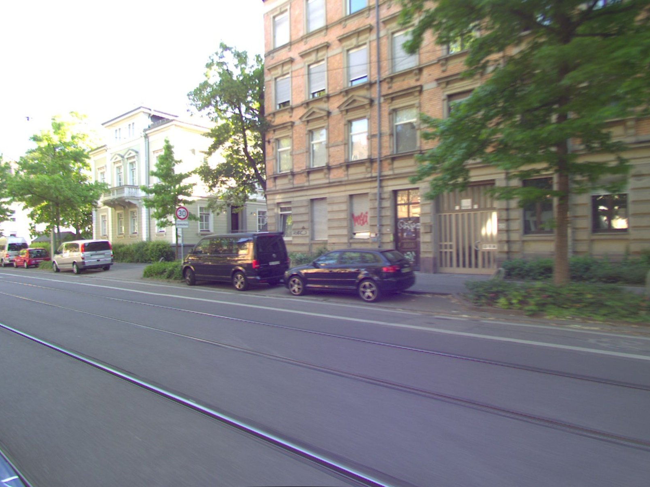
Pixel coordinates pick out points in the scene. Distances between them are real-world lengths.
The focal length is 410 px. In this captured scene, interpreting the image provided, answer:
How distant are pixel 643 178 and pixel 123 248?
30734 mm

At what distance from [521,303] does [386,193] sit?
9677 mm

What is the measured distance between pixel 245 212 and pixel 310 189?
46.1 feet

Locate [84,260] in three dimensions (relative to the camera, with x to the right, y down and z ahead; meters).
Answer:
(-13.53, 0.92, 21.98)

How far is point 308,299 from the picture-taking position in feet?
39.4

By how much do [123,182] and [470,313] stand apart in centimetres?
3086

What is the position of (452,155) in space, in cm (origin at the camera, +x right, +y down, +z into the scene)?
(327, -220, 1066)

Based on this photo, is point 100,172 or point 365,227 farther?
point 100,172

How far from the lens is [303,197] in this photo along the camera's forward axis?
826 inches

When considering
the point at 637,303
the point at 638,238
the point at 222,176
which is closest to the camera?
the point at 637,303

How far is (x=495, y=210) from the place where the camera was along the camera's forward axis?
15.7m

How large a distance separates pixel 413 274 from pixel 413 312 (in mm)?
1943

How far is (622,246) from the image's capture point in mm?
13398

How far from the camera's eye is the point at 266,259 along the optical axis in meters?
13.8

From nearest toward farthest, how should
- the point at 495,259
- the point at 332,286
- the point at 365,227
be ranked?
1. the point at 332,286
2. the point at 495,259
3. the point at 365,227

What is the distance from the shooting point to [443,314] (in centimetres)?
946

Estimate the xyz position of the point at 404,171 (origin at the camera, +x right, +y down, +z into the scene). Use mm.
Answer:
(3355, -2981, 17609)

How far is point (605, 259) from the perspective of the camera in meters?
13.6

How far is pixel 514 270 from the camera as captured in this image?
14224 mm

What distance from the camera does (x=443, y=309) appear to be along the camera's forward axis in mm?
9983

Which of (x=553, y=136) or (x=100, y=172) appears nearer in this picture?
(x=553, y=136)

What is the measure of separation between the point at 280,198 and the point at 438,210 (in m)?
8.62

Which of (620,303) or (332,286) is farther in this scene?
(332,286)
